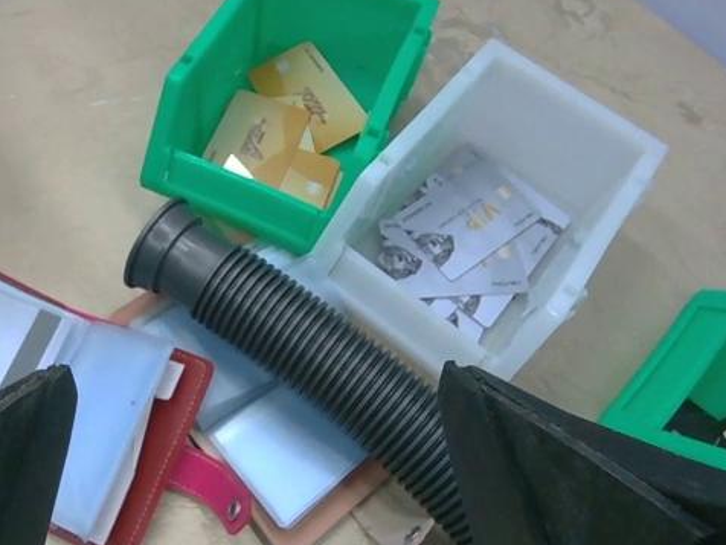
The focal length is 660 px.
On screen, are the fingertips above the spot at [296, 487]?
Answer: yes
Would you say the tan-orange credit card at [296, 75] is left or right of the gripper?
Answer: right
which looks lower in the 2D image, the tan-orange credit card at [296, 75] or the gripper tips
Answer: the gripper tips
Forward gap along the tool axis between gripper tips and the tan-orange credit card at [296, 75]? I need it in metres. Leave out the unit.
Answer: 0.338
